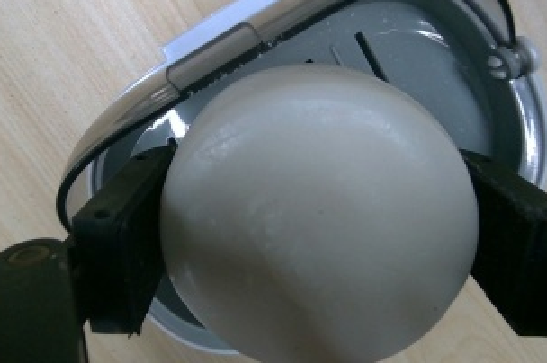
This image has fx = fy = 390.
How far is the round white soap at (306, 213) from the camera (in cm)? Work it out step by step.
True size: about 6.0 cm
Edges: (162, 213), (475, 213)
Size in the image = 475 - 162 = 313 px
Distance from the camera = focal length * true size / size in the image = 390 * 6.0 / 313 = 7.5 cm
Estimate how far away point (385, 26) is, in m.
0.107
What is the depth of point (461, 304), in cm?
17.0
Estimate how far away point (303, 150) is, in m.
0.068
